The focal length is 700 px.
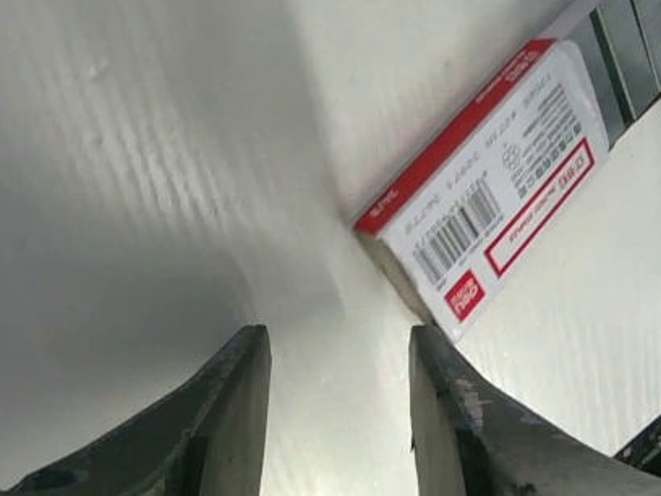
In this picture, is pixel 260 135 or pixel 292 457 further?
pixel 292 457

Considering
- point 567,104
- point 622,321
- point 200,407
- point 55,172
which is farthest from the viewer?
point 622,321

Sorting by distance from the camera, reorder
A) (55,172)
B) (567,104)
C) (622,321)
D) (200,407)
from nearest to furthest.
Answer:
1. (200,407)
2. (55,172)
3. (567,104)
4. (622,321)

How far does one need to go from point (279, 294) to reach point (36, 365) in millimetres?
51

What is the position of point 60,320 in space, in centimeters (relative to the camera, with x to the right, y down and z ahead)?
(-4.9, 1.3, 12.9)

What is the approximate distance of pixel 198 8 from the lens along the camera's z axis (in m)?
0.130

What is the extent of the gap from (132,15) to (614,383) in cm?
19.1

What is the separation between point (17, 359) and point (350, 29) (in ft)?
0.303

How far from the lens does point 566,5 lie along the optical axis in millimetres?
181

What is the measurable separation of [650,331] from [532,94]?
0.114 metres

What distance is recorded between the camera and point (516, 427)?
3.51 inches

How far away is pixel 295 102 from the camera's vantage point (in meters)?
0.145

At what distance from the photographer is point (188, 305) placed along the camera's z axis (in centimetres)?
14.3

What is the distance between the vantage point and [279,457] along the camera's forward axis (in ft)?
0.538

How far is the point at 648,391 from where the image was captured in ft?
0.806

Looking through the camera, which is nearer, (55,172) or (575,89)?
(55,172)

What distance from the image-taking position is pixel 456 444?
0.276 ft

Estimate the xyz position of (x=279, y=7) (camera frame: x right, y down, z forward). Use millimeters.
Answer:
(-10, -48, 139)

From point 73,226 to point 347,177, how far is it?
5.9 centimetres

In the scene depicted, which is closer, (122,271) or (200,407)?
(200,407)

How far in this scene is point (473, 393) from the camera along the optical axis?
0.101 m

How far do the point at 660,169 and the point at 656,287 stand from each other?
41mm

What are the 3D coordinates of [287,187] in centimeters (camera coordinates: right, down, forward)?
(-0.9, -1.3, 14.9)
